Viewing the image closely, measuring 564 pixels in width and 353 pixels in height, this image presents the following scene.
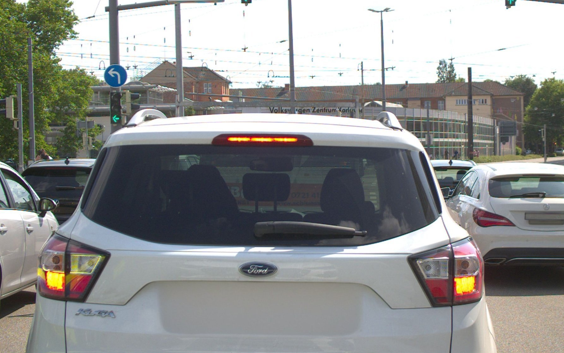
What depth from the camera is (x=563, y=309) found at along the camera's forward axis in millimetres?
10926

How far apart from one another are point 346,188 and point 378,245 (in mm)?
217

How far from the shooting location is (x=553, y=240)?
1220 cm

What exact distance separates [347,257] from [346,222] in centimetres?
12

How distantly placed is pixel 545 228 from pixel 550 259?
1.16 ft

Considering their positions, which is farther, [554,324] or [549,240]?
[549,240]

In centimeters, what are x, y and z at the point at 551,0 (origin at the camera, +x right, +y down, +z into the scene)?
(705, -457, 2823)

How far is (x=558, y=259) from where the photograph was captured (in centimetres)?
1226

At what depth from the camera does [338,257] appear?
143 inches

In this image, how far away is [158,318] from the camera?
3619mm

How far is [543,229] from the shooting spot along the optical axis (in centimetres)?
1227

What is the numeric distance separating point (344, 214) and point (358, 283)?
242 mm

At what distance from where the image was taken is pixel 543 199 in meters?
12.3

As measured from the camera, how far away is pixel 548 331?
9.55 m

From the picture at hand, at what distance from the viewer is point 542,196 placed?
12.3m

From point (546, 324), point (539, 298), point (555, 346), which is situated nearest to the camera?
point (555, 346)

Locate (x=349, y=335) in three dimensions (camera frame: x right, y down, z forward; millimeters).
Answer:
(219, 516, 3534)

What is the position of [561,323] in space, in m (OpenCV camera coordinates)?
(2.56, 1.34, 9.94)

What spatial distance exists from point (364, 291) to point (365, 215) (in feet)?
0.97

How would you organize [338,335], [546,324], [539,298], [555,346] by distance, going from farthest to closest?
[539,298], [546,324], [555,346], [338,335]

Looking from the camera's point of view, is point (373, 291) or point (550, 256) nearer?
point (373, 291)

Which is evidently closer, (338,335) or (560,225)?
(338,335)

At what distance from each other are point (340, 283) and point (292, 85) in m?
69.2
